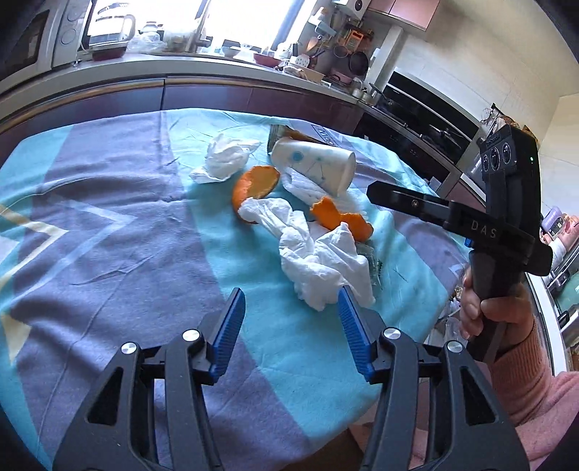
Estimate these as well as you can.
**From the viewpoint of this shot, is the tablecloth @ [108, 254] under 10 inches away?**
Yes

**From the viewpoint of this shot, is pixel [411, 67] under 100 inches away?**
Yes

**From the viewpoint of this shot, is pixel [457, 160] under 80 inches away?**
Yes

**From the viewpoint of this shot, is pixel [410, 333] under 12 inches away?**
Yes

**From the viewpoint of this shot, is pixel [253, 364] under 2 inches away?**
No

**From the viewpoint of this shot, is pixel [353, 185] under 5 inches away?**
No

